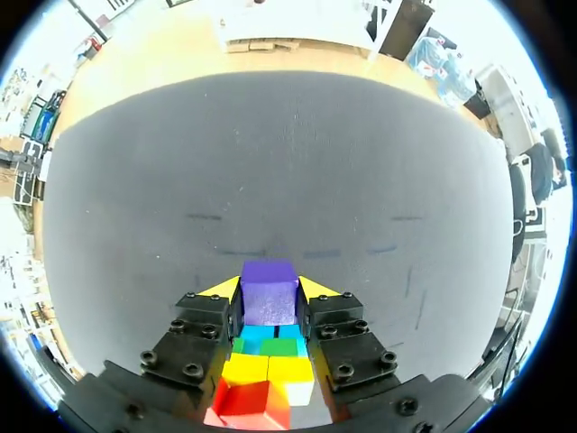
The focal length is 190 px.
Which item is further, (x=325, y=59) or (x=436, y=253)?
(x=325, y=59)

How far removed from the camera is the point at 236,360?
105mm

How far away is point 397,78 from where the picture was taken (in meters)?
0.914

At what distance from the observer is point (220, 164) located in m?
0.183

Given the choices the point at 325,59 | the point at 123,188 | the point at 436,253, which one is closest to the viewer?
the point at 436,253

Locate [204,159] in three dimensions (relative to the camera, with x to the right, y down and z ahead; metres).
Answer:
(-0.075, -0.053, 0.184)

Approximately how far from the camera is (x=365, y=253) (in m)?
0.170

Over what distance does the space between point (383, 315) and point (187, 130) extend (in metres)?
0.302

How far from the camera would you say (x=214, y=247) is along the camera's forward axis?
17.6cm

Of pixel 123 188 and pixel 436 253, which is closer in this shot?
pixel 436 253

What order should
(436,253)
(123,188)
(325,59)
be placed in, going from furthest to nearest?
(325,59) > (123,188) > (436,253)

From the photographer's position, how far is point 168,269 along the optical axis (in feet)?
0.578

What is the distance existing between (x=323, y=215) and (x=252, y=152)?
92mm

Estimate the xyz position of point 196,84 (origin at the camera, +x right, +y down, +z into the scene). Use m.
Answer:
(-0.103, -0.164, 0.193)

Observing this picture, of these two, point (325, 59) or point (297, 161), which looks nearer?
point (297, 161)

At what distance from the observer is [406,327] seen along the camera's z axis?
0.158 meters

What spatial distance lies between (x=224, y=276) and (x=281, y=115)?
17.4 cm

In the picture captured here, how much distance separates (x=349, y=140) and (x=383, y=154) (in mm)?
42

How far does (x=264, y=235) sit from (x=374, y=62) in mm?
1511

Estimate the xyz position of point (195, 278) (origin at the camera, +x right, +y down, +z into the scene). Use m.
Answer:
(-0.083, 0.070, 0.174)

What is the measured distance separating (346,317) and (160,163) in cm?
22.4

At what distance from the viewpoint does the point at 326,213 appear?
0.175 meters

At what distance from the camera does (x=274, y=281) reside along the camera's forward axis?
0.097 m
